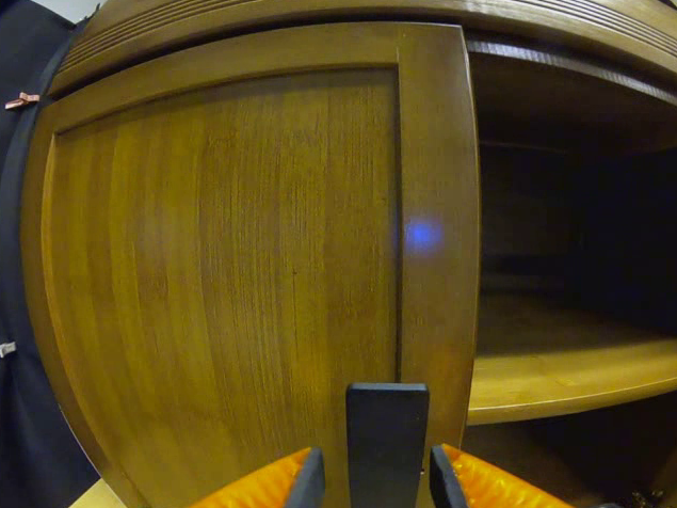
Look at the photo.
point <450, 227> depth (from camera): 0.139 m.
depth order point <558, 324> vs point <409, 120> - farther: Point <558, 324>.
point <165, 181> to point <317, 164> straight line: 0.077 m.
farther from lens, point <165, 181> or point <540, 255>: Point <540, 255>.
